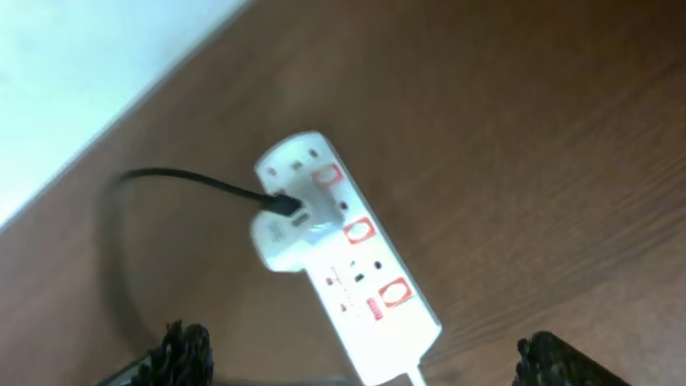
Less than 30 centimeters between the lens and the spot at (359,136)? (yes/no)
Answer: no
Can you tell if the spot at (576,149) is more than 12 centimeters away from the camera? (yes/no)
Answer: yes
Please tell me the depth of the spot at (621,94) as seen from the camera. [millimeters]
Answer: 286 millimeters
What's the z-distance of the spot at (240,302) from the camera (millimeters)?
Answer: 382 millimeters
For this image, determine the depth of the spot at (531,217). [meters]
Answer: 0.295 meters
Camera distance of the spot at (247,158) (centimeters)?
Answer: 41.1 centimeters
